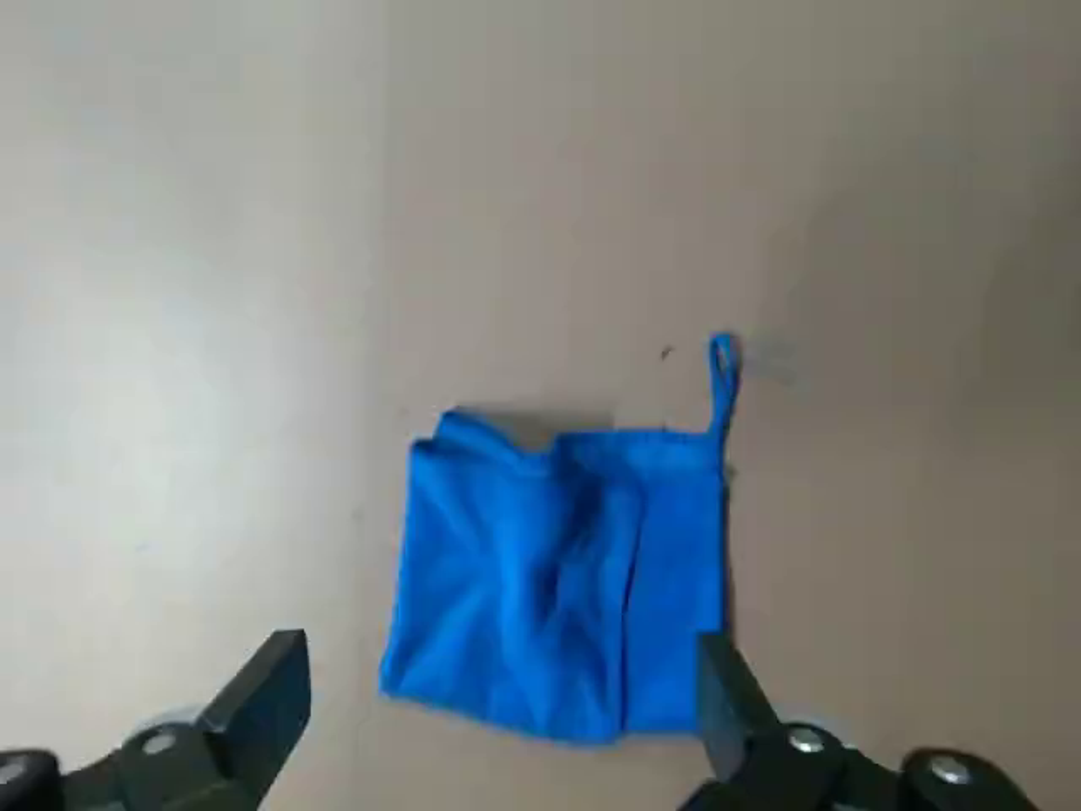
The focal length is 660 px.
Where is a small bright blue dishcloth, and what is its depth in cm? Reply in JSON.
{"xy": [561, 578], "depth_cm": 29.4}
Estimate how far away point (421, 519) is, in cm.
29.7
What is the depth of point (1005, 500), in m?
0.28
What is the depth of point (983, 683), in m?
0.30
